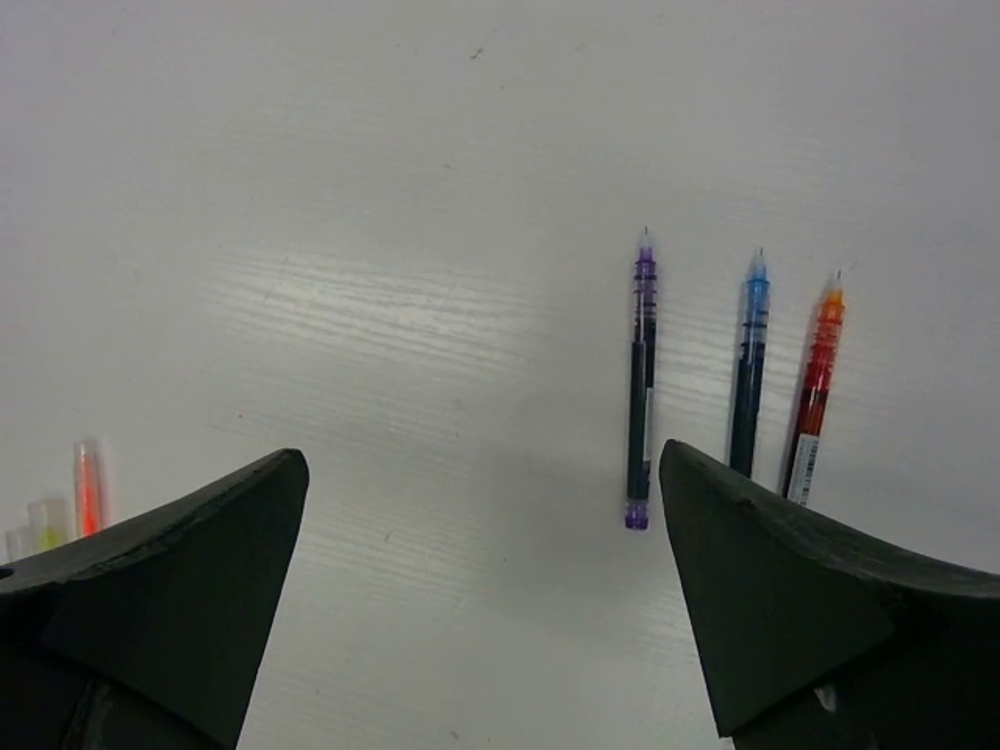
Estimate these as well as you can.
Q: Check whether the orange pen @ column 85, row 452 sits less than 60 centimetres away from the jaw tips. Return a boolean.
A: True
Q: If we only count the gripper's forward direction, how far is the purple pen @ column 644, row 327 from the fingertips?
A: 9.6 centimetres.
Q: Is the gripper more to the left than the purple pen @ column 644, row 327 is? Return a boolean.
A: True
